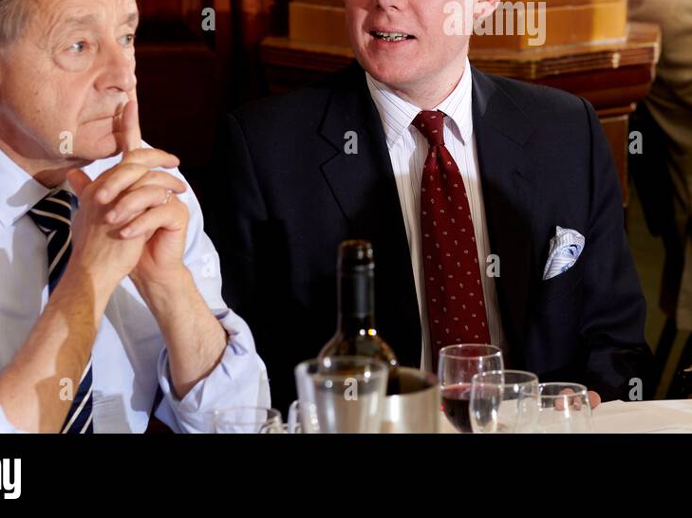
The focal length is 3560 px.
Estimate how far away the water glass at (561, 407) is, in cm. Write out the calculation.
Edge pixels: (538, 407), (592, 407)
True size ≈ 4.9 cm
Apparent size = 592 - 538 = 54 px
Distance from the camera = focal length × true size / apparent size = 3560 × 4.9 / 54 = 323.0 cm
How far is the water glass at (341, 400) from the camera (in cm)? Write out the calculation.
Edge pixels: (297, 395), (387, 395)
True size ≈ 7.7 cm
Apparent size = 387 - 297 = 90 px
Distance from the camera = focal length × true size / apparent size = 3560 × 7.7 / 90 = 304.6 cm
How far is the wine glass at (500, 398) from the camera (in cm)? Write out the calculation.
Edge pixels: (469, 402), (540, 402)
True size ≈ 6.4 cm
Apparent size = 540 - 469 = 71 px
Distance from the camera = focal length × true size / apparent size = 3560 × 6.4 / 71 = 320.9 cm
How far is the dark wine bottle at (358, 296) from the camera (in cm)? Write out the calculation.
Edge pixels: (365, 240), (346, 357)
True size ≈ 10.2 cm
Apparent size = √((365 - 346)² + (357 - 240)²) = 119 px
Distance from the camera = focal length × true size / apparent size = 3560 × 10.2 / 119 = 305.1 cm
